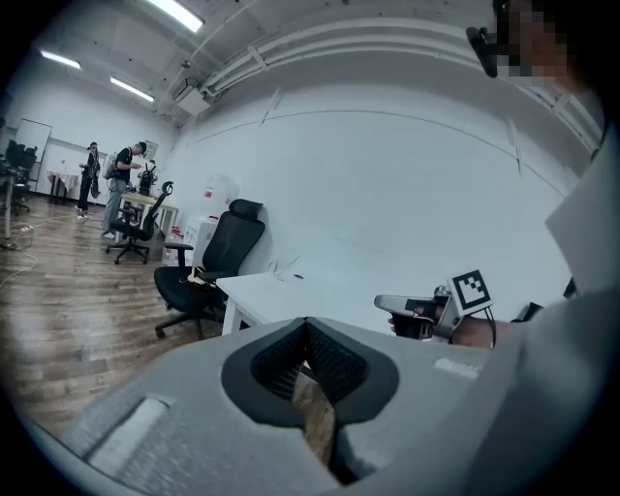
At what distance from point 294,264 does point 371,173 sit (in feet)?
2.776

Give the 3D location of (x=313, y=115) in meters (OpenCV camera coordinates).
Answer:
(0.045, -1.239, 1.115)

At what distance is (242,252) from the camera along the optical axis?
42.83 inches

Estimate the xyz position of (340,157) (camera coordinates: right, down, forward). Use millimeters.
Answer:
(239, -668, 987)

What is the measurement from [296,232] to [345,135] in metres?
0.871

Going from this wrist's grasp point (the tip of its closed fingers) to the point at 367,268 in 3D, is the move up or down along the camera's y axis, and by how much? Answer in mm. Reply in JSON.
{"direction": "down", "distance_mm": 89}

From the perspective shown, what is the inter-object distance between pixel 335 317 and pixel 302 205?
81.5 centimetres

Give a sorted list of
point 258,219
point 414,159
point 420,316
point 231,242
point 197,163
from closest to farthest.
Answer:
1. point 420,316
2. point 414,159
3. point 231,242
4. point 258,219
5. point 197,163

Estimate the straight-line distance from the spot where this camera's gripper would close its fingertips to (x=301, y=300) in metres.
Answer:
0.530

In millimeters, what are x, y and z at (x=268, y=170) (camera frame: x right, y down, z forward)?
(-374, -708, 1261)

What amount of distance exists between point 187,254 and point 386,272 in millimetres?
1717

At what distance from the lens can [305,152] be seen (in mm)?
1114

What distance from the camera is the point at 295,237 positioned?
109.1cm

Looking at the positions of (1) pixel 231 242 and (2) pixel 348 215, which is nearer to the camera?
(2) pixel 348 215

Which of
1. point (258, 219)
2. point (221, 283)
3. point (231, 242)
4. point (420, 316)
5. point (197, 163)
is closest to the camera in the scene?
point (420, 316)

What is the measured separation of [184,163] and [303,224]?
11.333 feet

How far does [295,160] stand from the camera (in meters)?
1.147

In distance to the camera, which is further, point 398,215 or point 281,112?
point 281,112

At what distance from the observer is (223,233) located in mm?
1195

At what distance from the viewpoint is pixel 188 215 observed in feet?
6.388

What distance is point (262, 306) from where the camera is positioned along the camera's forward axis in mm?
461

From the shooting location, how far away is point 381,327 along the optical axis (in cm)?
54.5

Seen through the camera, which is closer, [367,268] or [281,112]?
[367,268]

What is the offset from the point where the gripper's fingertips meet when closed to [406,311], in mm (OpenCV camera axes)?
(149, 52, 88)

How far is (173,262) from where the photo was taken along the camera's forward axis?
1.481 metres

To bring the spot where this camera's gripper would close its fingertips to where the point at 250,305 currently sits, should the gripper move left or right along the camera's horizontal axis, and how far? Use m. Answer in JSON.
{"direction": "left", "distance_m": 0.198}

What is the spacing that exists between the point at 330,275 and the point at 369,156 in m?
0.885
